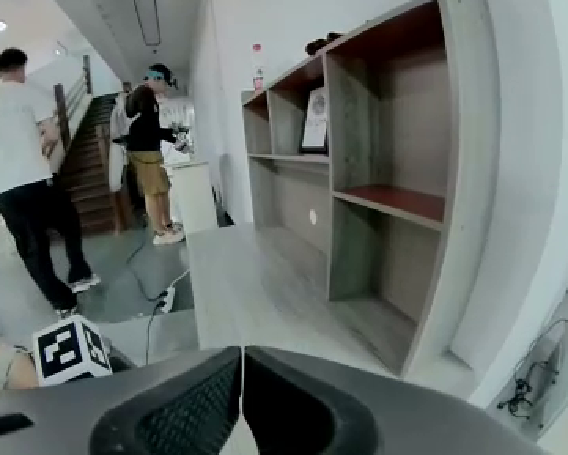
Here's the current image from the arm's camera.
The spot at pixel (192, 229) and the spot at pixel (136, 290) differ in depth, and the closer of them is the spot at pixel (136, 290).
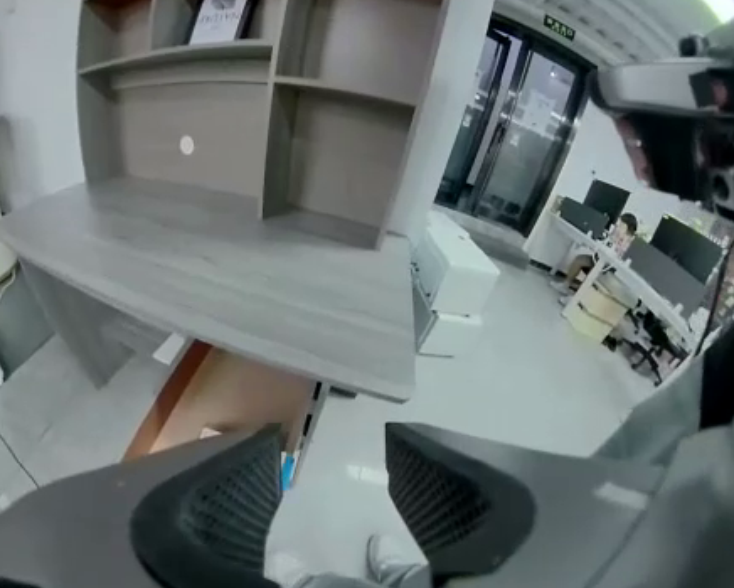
The spot at pixel (159, 208) and the spot at pixel (490, 374) differ in depth, and the closer of them is the spot at pixel (159, 208).
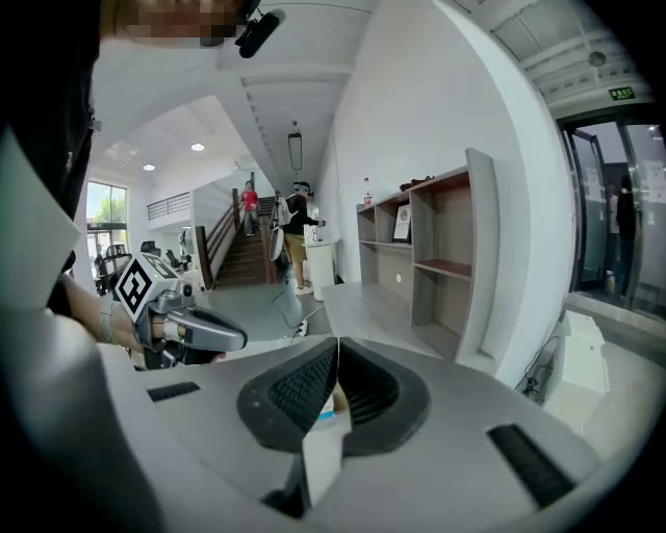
The spot at pixel (295, 249) and the spot at pixel (234, 285) differ in depth, and the closer of them is the spot at pixel (295, 249).
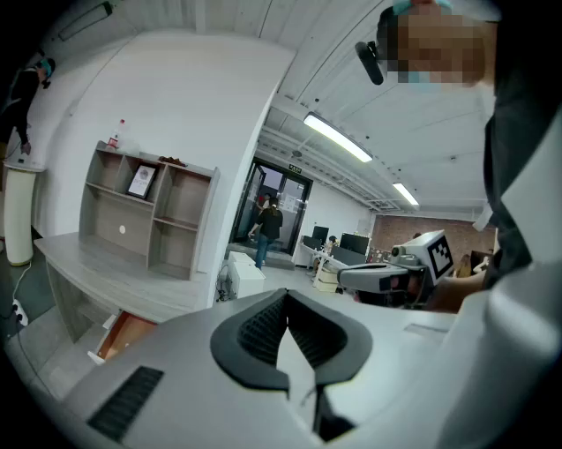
The spot at pixel (194, 228) and the spot at pixel (386, 212) differ in depth, and the closer of them is the spot at pixel (194, 228).
